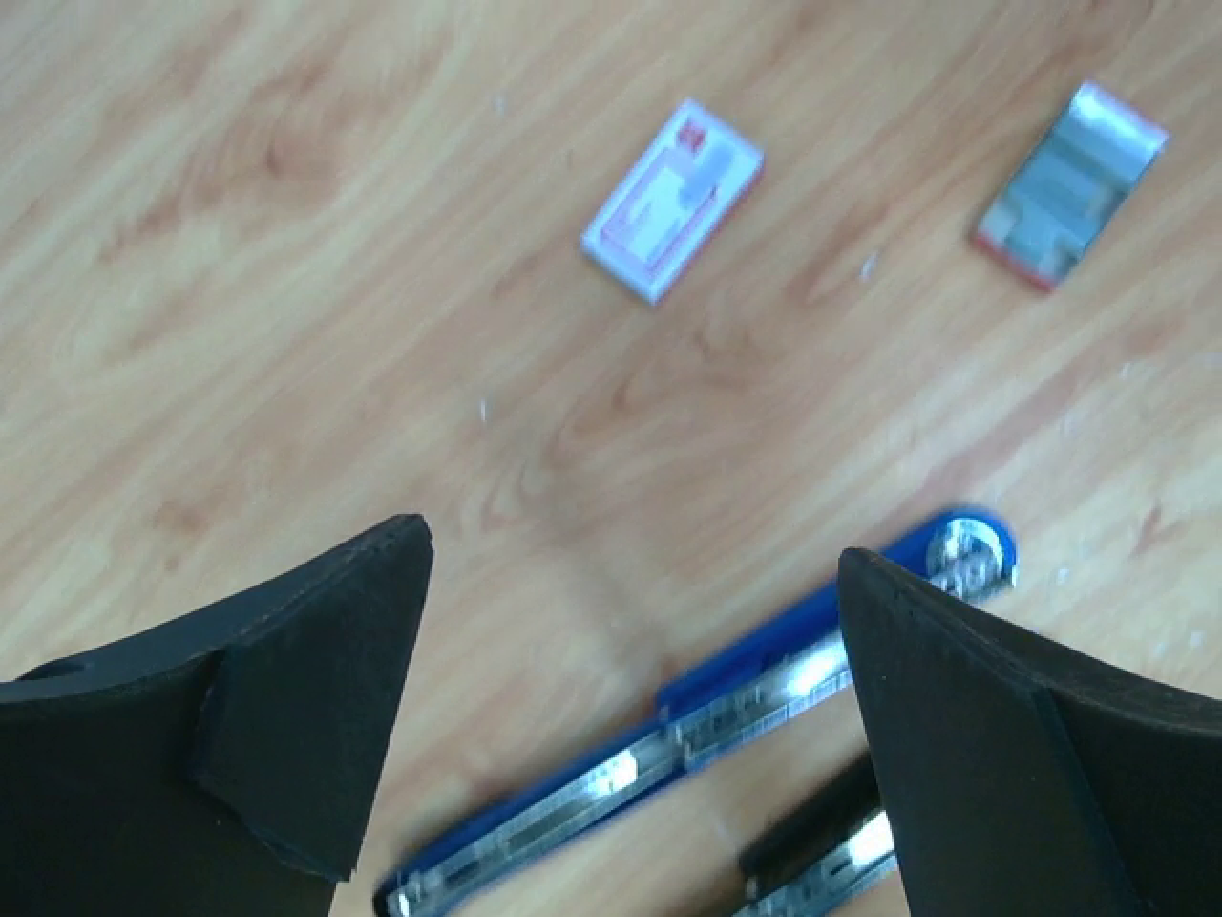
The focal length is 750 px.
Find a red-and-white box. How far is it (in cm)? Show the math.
Location: (697, 167)
Endpoints: (614, 276), (729, 127)
Apparent span = sqrt((729 - 614)**2 + (276 - 127)**2) = 188 px
Physical span ~ 7.2 cm
Depth = focal length * physical span / apparent span = 750 * 7.2 / 188 = 28.7 cm
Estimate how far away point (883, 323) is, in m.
0.293
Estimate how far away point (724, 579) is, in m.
0.303
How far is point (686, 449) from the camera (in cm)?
30.3
